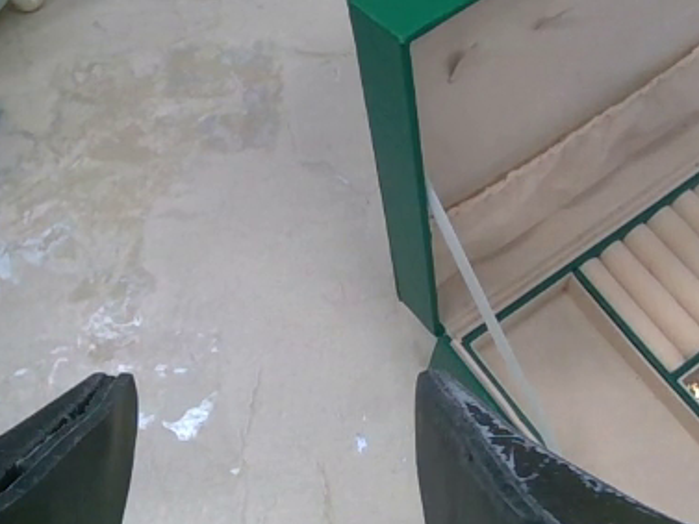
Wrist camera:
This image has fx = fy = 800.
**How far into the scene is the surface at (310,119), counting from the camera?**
Approximately 47.7 cm.

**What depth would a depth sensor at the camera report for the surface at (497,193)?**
Approximately 33.6 cm.

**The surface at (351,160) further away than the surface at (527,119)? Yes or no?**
Yes.

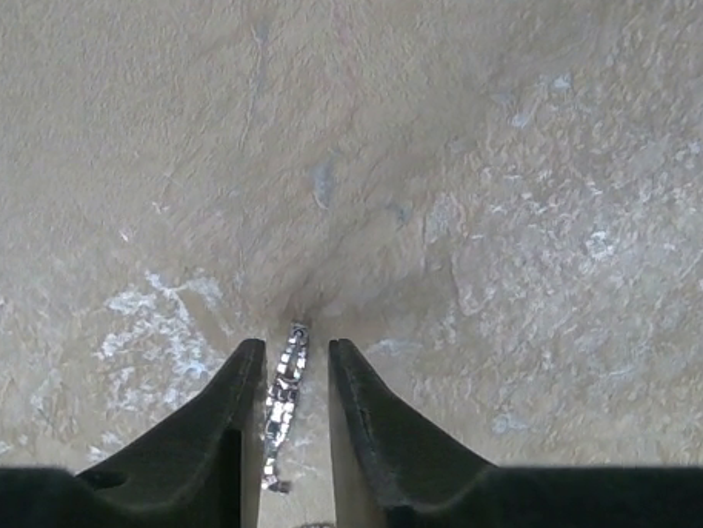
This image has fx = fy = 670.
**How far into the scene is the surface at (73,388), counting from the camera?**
Approximately 16.5 cm.

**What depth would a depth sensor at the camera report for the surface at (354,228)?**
Approximately 15.4 cm.

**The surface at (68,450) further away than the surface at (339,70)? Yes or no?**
Yes.

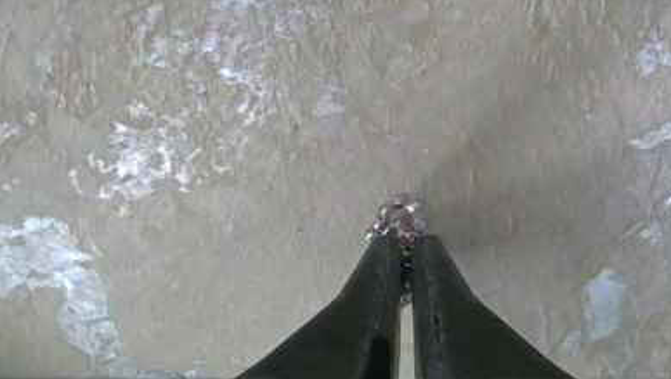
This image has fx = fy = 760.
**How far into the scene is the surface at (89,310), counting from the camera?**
Approximately 17.6 cm.

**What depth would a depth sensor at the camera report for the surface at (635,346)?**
Approximately 15.3 cm.

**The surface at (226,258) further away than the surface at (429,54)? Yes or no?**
Yes.

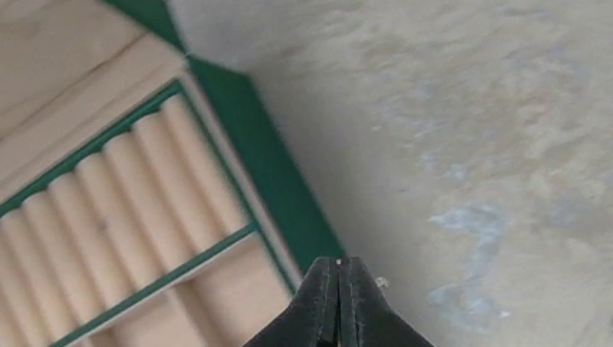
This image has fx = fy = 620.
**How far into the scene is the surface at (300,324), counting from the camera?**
Approximately 9.8 cm.

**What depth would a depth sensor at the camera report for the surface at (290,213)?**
Approximately 25.9 cm.

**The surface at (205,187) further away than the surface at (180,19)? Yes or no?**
No.

